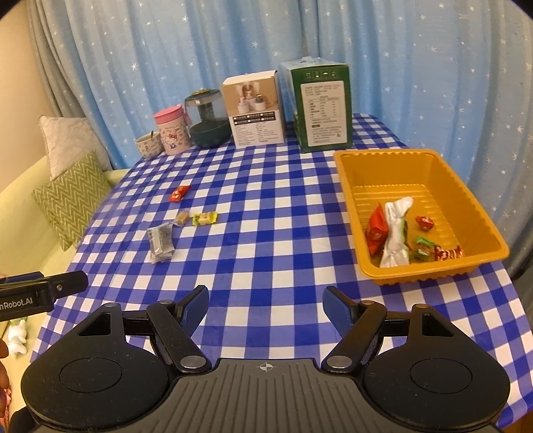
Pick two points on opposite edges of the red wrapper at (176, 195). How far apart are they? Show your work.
Real span ≈ 4.3 cm
Edge pixels: (172, 202), (184, 185)
Apparent span = sqrt((184 - 172)^2 + (202 - 185)^2) = 21 px
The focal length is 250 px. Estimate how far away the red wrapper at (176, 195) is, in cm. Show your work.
Depth = focal length * real span / apparent span = 250 * 4.3 / 21 = 51.2 cm
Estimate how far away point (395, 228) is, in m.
0.286
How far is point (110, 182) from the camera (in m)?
1.173
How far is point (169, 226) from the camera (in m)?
0.427
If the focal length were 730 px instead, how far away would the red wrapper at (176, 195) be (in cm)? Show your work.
Depth = focal length * real span / apparent span = 730 * 4.3 / 21 = 149.5 cm
